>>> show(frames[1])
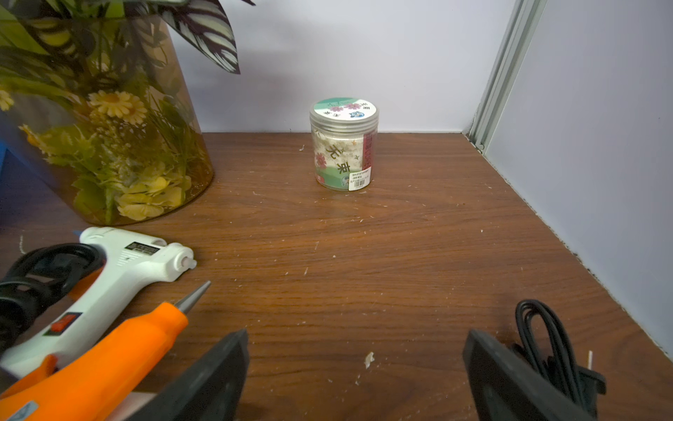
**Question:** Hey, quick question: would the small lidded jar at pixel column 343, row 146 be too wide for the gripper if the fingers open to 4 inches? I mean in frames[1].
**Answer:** no

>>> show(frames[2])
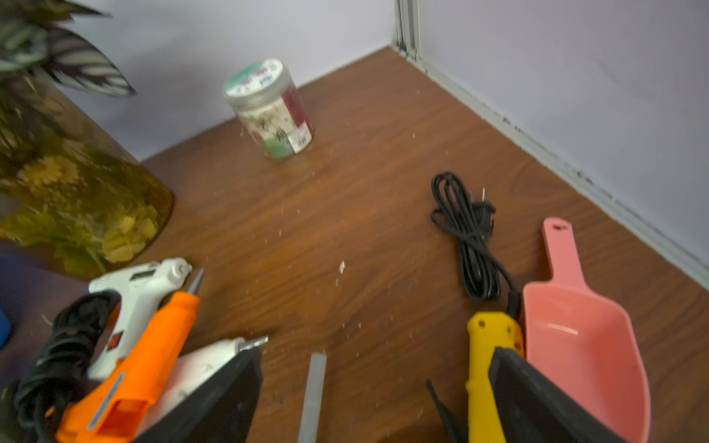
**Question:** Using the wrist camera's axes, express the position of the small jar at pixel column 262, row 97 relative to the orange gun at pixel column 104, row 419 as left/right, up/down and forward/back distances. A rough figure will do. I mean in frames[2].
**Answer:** right: 2 inches, then up: 10 inches, then forward: 6 inches

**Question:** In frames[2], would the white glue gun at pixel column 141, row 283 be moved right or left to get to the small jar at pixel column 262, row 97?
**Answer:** right

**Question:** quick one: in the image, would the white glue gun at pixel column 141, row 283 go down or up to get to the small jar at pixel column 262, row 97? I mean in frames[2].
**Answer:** up

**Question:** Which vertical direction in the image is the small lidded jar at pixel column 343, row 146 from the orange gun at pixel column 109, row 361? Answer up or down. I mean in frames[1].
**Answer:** up

